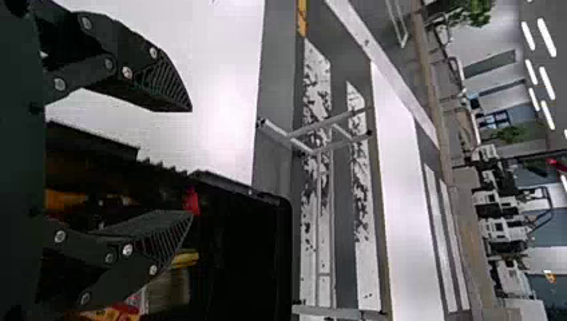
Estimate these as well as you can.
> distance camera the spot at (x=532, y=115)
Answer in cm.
about 839.4cm
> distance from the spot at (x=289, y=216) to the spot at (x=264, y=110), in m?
about 1.507m
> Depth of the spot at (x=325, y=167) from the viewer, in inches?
about 88.2in
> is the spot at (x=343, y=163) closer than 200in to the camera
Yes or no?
yes
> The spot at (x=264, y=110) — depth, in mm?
about 1840mm
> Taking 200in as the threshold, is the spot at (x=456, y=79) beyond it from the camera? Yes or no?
yes
